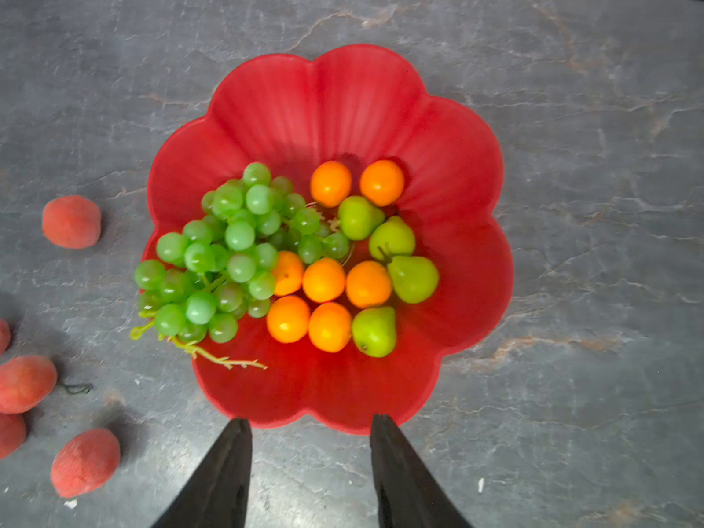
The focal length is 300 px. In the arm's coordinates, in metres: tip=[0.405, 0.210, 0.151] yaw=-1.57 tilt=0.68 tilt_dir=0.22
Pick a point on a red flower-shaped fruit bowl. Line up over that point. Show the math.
Red flower-shaped fruit bowl: pixel (352, 100)
Where the gripper would land: (333, 375)
Error right in the image ≈ 0.019 m
Error up in the image ≈ 0.190 m
Image right, in the arm's axes = (cos(yaw), sin(yaw)) = (cos(-1.57), sin(-1.57)) = (0.001, -1.000)
Image up, in the arm's axes = (-sin(yaw), cos(yaw)) = (1.000, 0.001)
Move = error right × image right + error up × image up = 0.019 × (0.001, -1.000) + 0.190 × (1.000, 0.001) = (0.190, -0.019) m
Target = tip + move = (0.405, 0.210) + (0.190, -0.019) = (0.595, 0.191) m
Length of the move = √(0.190² + (-0.019)²) = 0.191 m
Already lined up (within 0.02 m)? 0.191 ≥ 0.02, so no
